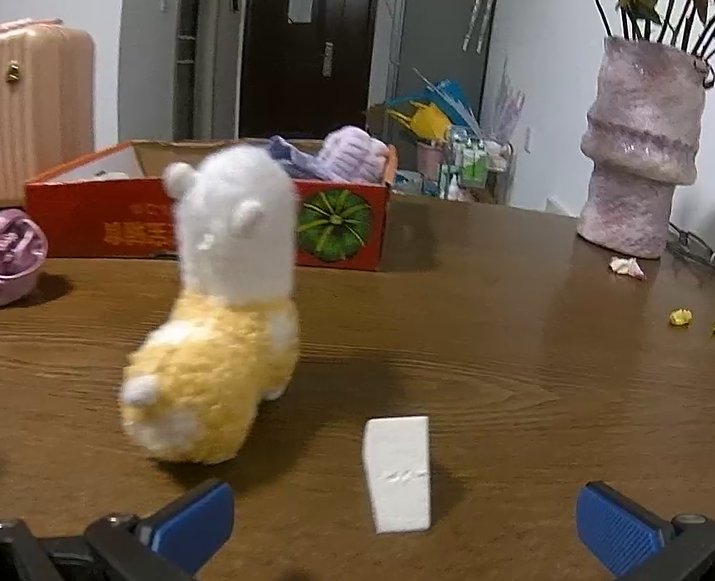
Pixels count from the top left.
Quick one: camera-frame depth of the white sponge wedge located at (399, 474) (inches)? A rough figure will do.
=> 7 in
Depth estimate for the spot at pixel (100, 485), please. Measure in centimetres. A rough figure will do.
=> 19 cm
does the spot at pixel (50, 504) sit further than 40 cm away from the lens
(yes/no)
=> no
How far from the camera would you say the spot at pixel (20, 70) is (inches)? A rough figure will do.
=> 20 in
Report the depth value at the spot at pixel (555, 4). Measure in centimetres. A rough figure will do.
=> 155 cm
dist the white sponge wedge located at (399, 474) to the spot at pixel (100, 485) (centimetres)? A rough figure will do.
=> 13 cm
